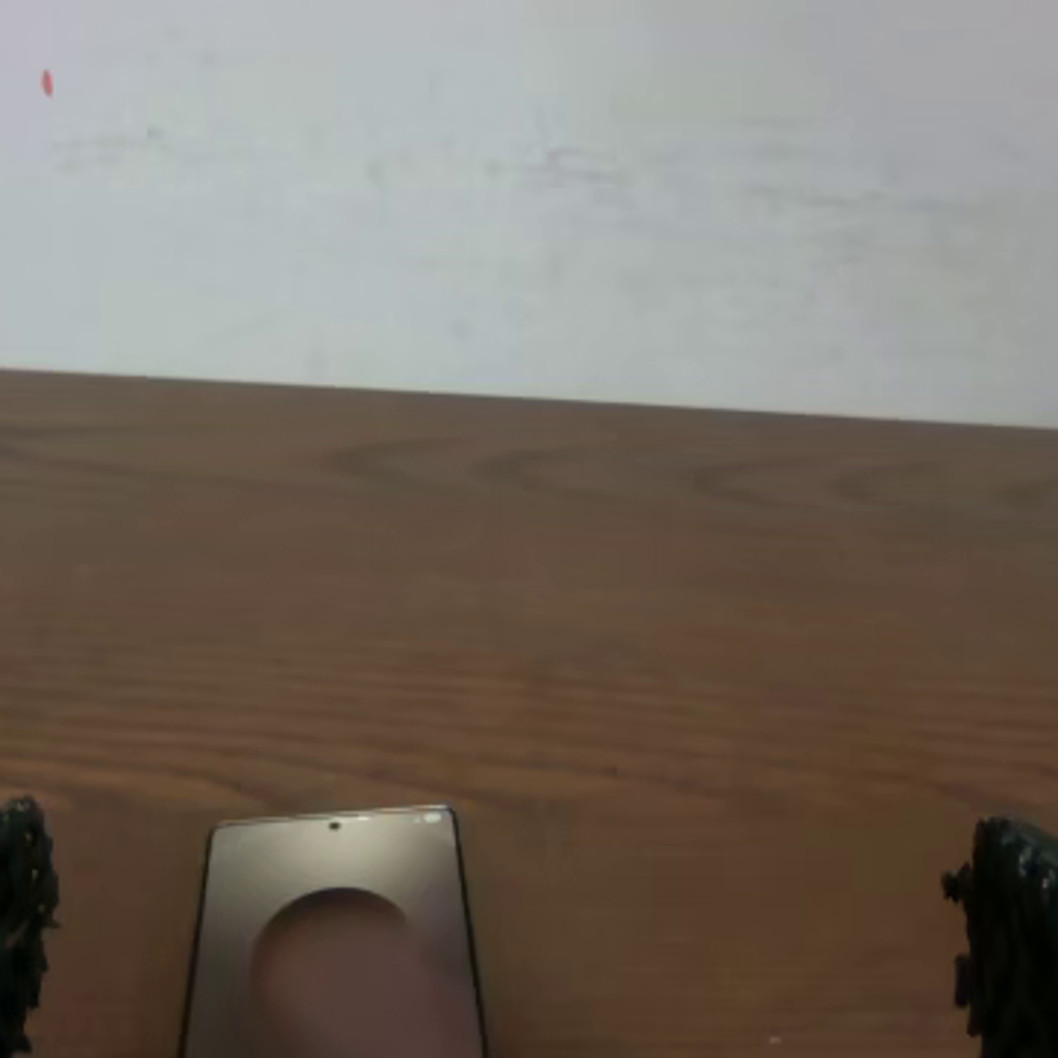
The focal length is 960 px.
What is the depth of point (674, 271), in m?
0.599
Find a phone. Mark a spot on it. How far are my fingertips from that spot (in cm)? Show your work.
Where the fingertips would meet: pixel (520, 867), depth ≈ 9.5 cm
Phone: pixel (336, 953), depth ≈ 26.5 cm
Forward = object depth - fingertip depth = 26.5 - 9.5 = 17.0 cm
Right of the fingertips ≈ -5.3 cm
Down from the fingertips ≈ 8.4 cm
Distance = √(forward² + right² + down²) = √(17.0² + (-5.3)² + 8.4²) = 19.7 cm
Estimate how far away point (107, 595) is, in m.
0.400
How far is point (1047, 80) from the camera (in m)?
0.566
